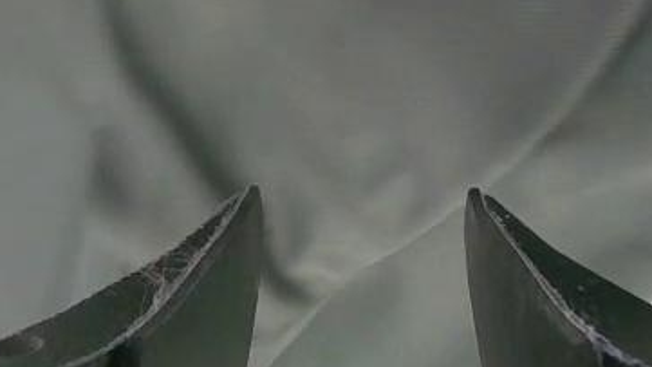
**Check: the grey cloth at (636, 29) lies to the left of the end effector? Answer in JSON.**
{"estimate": false}

**How far into the scene is the grey cloth at (636, 29), counting from the camera? (Unit: mm) Answer in JSON.**
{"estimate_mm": 162}

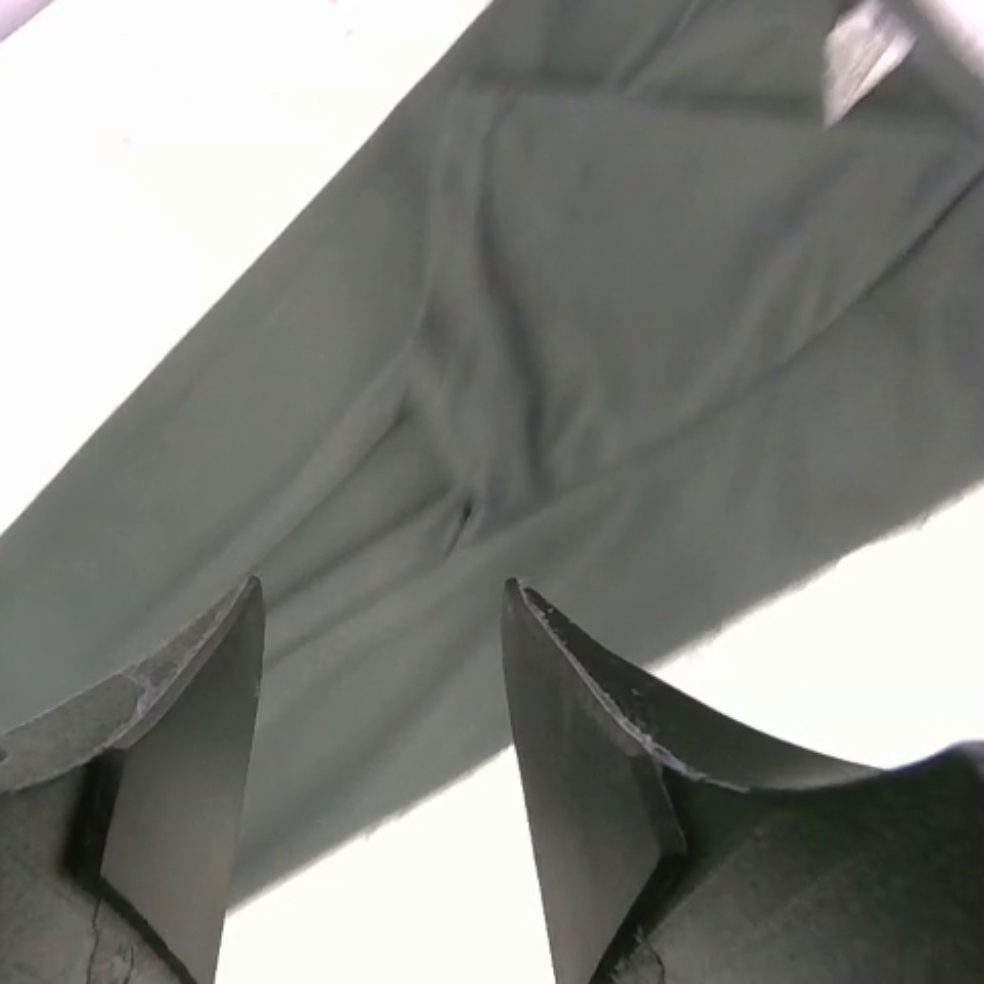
**Check: the grey cloth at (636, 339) lies to the left of the end effector? Answer in JSON.**
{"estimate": false}

**How far into the scene is the grey cloth, counting from the camera? (Unit: mm) Answer in JSON.**
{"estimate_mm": 274}

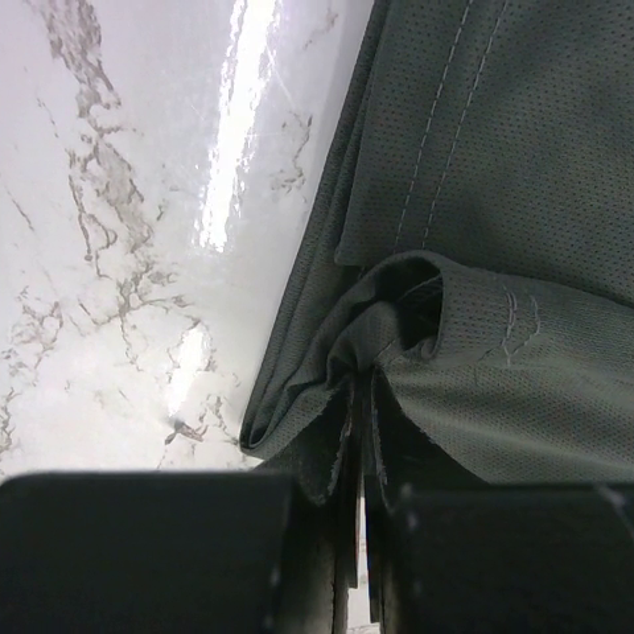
**Check: the grey cloth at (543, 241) lies to the left of the end effector? Answer in JSON.**
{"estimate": false}

**How far into the scene is the grey cloth, counting from the camera? (Unit: mm) Answer in JSON.**
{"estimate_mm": 124}

